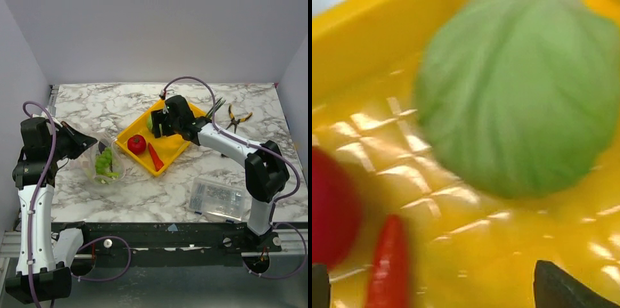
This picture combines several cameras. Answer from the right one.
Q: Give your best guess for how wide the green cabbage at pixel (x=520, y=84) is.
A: 9.0 cm.
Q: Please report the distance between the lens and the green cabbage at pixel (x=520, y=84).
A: 17.9 cm.
